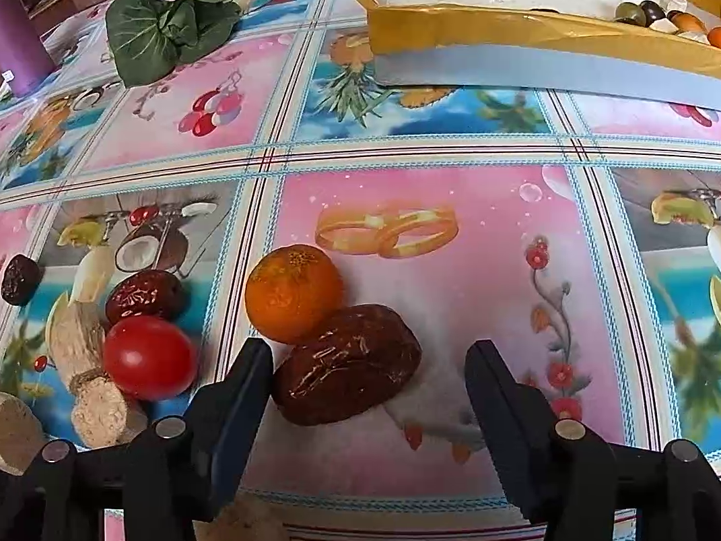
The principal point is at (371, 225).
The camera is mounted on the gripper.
Could you estimate the x, y, z coordinates of the red date relative to the camera? I'd like them in cm, and the axes are x right, y down, z forward.
(-0.4, 3.6, 10.7)
Using a camera-centered coordinate system with x right, y down, z forward, where is the mandarin, in cm?
(-2.1, 1.6, 12.0)
